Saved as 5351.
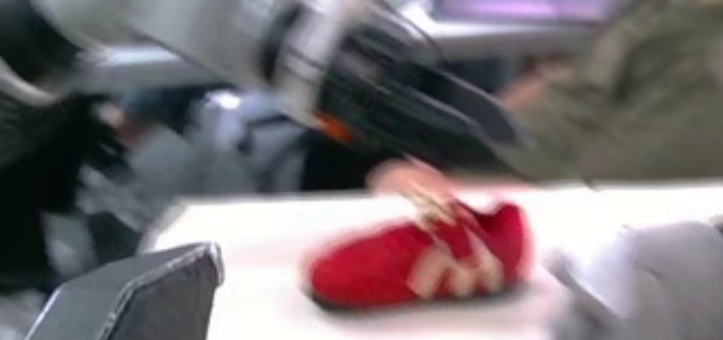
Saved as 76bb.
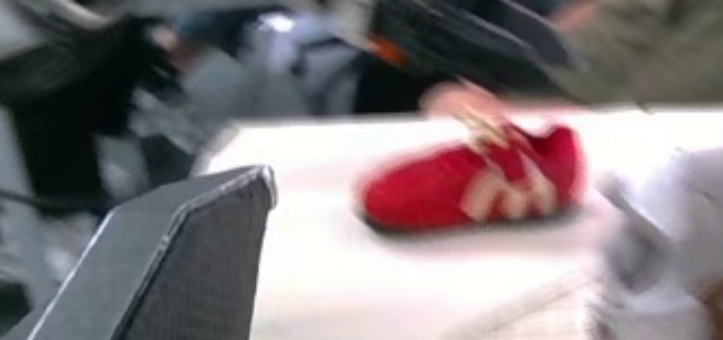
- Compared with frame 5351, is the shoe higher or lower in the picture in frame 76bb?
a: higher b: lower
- a
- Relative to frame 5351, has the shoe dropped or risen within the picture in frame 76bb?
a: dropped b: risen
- b
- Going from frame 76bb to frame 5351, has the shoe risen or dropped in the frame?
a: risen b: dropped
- b
